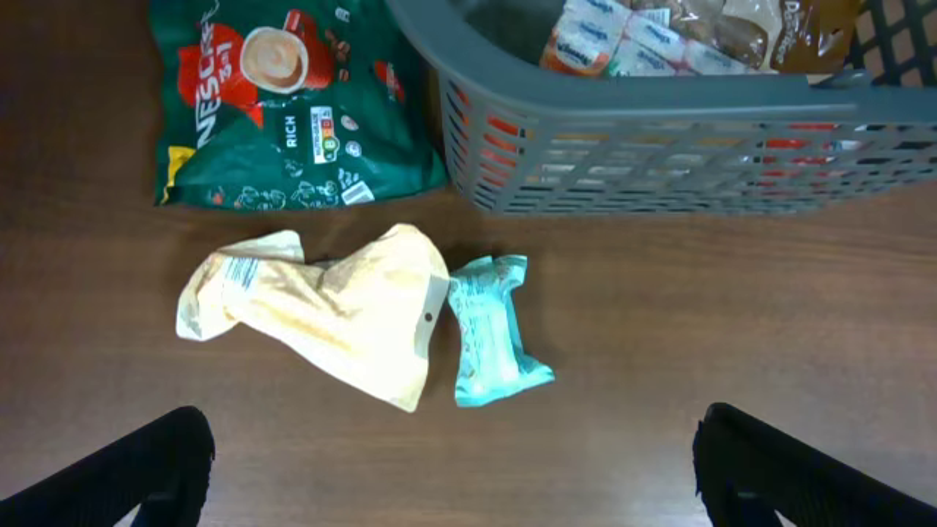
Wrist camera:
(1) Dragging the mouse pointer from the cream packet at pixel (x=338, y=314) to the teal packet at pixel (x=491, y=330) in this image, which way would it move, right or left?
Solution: right
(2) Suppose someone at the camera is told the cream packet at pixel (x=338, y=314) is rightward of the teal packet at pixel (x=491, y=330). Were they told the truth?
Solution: no
